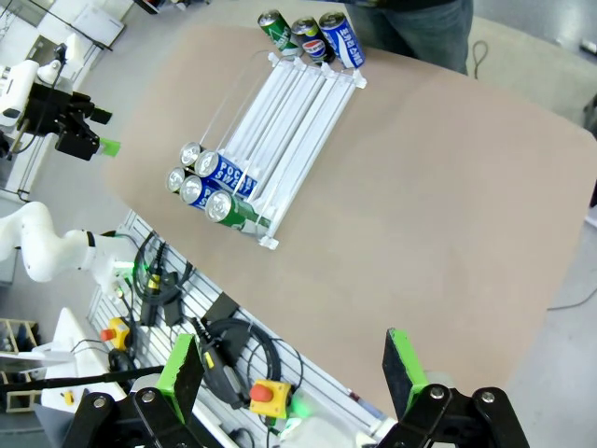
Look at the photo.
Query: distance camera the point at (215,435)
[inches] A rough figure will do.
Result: ~28 inches
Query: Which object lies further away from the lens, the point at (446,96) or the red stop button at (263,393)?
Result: The red stop button at (263,393)
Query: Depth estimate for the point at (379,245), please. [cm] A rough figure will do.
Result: ~55 centimetres
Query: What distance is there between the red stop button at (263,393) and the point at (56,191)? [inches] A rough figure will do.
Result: ~140 inches
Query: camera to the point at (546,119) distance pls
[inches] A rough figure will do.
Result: ~18 inches
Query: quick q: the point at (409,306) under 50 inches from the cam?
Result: Yep
